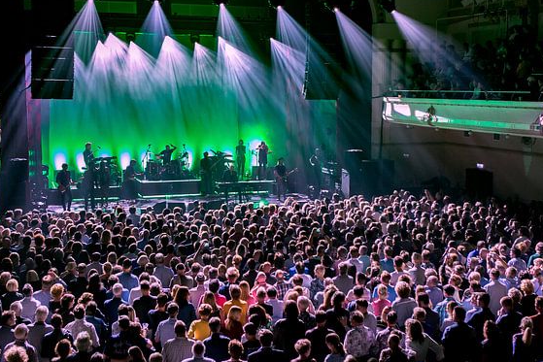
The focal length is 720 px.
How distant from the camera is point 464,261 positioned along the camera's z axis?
11.8 m

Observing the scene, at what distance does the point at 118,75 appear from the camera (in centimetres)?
2621

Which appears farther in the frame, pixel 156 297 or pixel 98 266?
pixel 98 266

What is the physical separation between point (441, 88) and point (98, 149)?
41.6 feet

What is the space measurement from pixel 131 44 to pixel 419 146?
1070 centimetres

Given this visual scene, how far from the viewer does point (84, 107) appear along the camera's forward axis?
26247 mm

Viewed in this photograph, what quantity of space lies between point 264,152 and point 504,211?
436 inches

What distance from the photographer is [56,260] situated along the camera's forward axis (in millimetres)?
11151

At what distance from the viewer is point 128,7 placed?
80.9 ft

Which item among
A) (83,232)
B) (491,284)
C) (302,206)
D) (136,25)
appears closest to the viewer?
(491,284)

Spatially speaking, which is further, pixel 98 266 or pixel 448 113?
pixel 448 113

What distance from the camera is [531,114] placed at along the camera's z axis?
640 inches

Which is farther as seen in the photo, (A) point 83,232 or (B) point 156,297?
(A) point 83,232

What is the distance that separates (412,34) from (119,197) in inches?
443

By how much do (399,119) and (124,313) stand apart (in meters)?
16.4

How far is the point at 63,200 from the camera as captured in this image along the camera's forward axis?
67.2 feet

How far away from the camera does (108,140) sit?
26.7 meters

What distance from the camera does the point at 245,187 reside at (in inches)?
921

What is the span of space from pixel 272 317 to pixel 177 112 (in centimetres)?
1952

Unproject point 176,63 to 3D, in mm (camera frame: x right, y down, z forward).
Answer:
(-3516, -4348, 26596)

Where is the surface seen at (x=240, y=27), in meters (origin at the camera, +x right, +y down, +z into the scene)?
(-1.12, -5.55, 25.88)

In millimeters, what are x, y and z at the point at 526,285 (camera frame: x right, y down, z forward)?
(3116, 1285, 8729)

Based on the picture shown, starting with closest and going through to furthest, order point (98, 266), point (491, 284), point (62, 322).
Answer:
1. point (62, 322)
2. point (491, 284)
3. point (98, 266)
